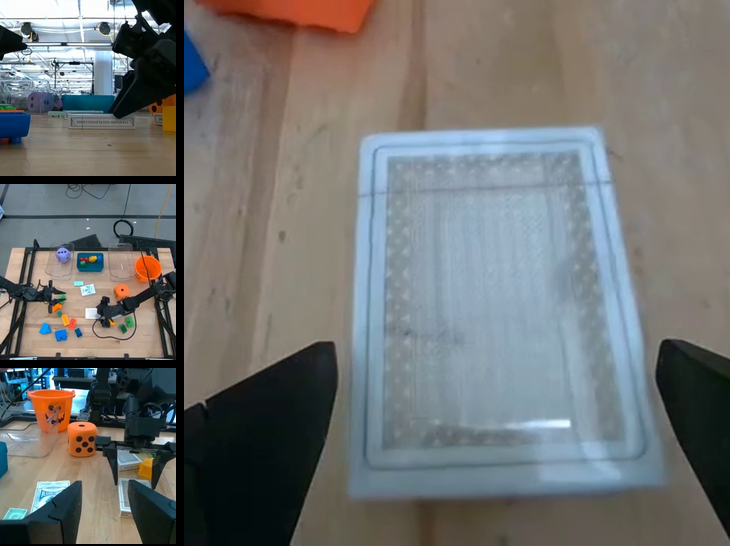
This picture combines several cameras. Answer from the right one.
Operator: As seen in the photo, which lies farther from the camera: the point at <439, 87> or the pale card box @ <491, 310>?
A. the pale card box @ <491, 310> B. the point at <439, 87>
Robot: B.
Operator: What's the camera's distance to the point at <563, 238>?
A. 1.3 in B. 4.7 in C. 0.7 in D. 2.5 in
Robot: B.
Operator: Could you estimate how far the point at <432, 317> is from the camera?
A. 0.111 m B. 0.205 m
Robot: A.
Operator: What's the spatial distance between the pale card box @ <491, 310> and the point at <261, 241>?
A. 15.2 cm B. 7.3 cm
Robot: B.
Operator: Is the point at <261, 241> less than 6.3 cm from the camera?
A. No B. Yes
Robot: A.
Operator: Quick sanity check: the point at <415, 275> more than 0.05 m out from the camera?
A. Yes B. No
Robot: A.
